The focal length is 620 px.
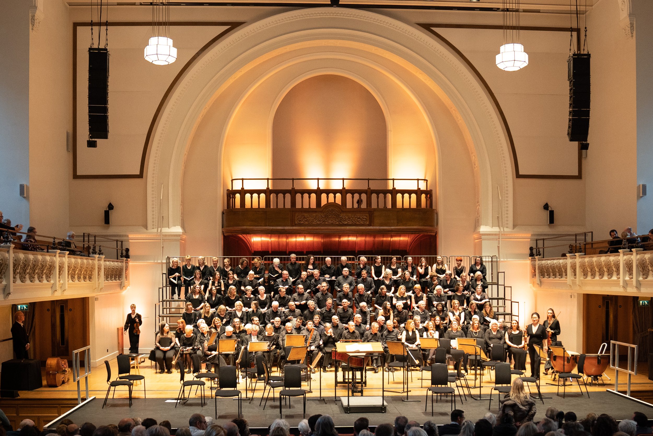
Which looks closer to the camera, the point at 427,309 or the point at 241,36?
the point at 427,309

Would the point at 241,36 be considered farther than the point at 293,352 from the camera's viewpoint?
Yes

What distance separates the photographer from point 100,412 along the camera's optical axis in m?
9.93

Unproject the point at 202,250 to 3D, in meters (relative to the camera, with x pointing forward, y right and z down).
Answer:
(17.81, -3.53, 0.94)

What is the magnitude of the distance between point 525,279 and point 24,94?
43.9 ft

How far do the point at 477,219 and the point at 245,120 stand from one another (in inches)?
290

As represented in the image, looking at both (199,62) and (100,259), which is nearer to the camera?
(100,259)

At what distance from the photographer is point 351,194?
18.1 meters

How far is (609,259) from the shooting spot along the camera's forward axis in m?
12.5

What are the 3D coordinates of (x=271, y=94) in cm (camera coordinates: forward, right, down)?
(1862, -165, -367)

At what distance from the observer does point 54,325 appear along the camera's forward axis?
14.9 metres

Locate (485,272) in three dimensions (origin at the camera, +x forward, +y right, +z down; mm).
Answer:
(15297, 3900, 1337)

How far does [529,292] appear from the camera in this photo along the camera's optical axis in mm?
16984

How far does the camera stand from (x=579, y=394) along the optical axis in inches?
432

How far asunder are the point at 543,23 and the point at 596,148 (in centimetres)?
387

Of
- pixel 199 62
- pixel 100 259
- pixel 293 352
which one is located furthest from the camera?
pixel 199 62

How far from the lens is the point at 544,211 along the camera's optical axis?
17.3m

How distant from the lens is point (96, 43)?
55.9ft

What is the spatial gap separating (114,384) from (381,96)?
1179cm

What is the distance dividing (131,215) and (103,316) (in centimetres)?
296

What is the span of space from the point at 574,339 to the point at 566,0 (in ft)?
29.9

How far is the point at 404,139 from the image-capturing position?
18734 mm

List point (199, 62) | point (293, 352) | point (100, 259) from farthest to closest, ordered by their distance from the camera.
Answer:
point (199, 62) > point (100, 259) > point (293, 352)
